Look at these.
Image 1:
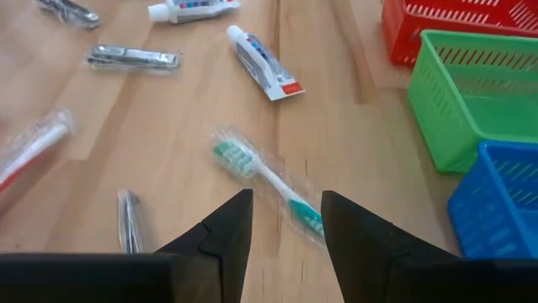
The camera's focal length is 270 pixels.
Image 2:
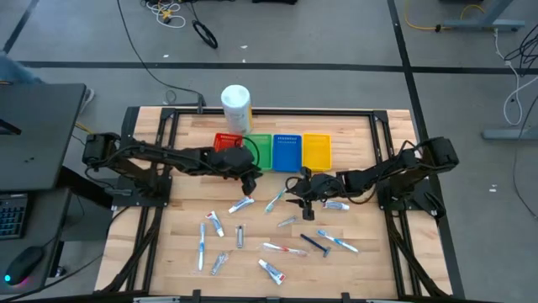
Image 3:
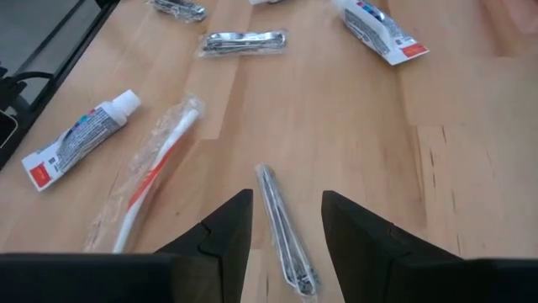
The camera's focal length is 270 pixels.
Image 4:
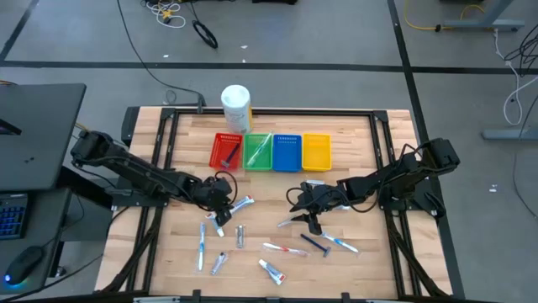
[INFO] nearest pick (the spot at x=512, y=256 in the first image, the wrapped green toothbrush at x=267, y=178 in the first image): the spot at x=512, y=256 in the first image
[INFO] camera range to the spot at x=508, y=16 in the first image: 0.304 m
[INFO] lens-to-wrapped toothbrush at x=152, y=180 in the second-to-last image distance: 0.192 m
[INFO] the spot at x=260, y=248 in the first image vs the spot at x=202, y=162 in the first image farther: the spot at x=202, y=162 in the first image
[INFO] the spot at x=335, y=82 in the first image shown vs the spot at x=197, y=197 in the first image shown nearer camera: the spot at x=197, y=197 in the first image shown
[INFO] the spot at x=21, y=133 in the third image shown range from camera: 0.250 m
